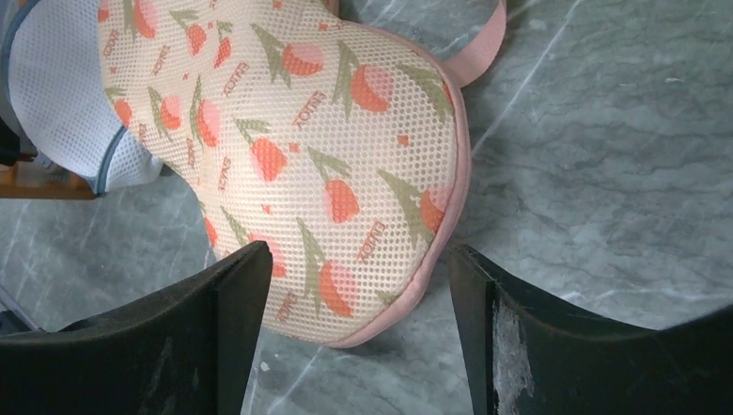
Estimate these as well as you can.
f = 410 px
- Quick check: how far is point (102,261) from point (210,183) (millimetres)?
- It's about 252 millimeters.
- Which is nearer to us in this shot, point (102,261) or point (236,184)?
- Going with point (236,184).
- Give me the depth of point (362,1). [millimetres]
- Looks like 257 millimeters.
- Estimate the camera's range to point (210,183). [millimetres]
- Roughly 245 millimeters from the viewpoint.
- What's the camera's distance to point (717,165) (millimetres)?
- 164 millimeters from the camera.
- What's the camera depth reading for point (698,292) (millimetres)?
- Its depth is about 167 millimeters.
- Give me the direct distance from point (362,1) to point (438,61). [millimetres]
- Looks like 89 millimeters.
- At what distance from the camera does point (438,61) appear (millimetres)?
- 202 millimeters or so.
